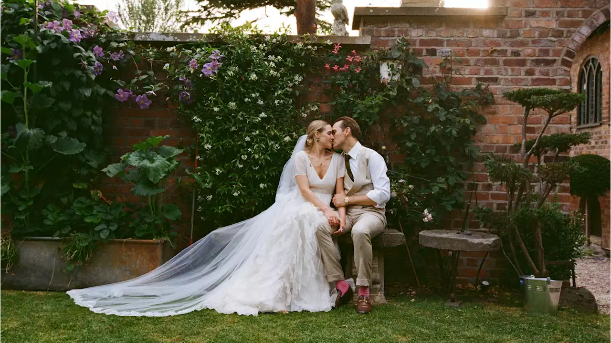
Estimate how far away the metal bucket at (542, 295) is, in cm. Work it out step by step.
Edges: (523, 295), (560, 295)
Real size ~ 26.0 cm
Apparent size = 560 - 523 = 37 px
Focal length ~ 510 px
Depth = focal length * real size / apparent size = 510 * 26.0 / 37 = 358.4 cm
